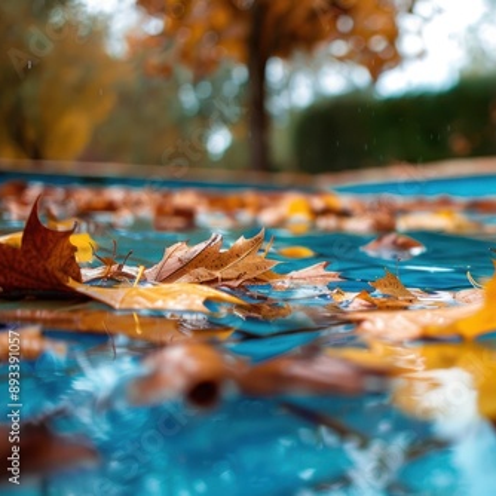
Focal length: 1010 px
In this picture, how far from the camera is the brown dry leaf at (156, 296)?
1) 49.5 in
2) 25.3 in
2
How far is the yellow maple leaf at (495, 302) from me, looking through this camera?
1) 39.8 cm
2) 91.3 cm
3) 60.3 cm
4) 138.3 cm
3
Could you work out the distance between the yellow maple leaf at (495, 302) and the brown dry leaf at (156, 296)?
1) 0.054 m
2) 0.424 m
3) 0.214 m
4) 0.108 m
3
